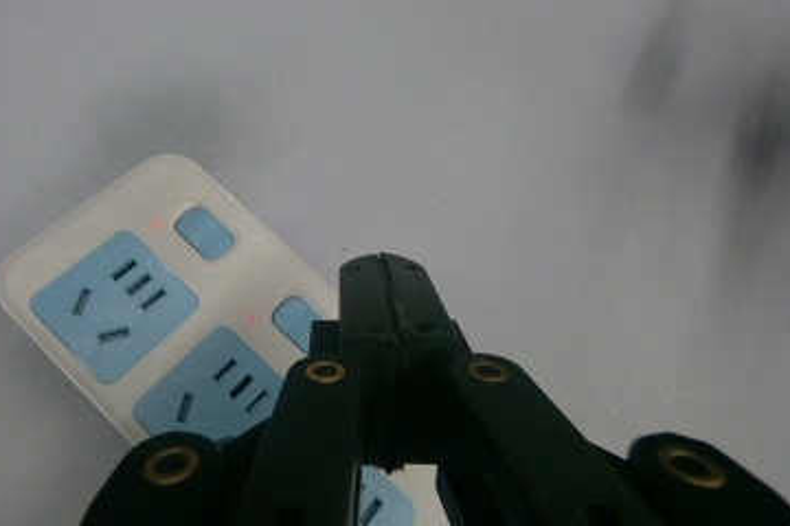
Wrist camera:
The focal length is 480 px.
1. What's the grasp width for the small rounded blue switch seen at [202, 231]?
~11 mm
2. How long is the small rounded blue switch seen at [202, 231] in reality?
~17 mm
3. please estimate depth for the button seen at [292, 316]
~143 mm
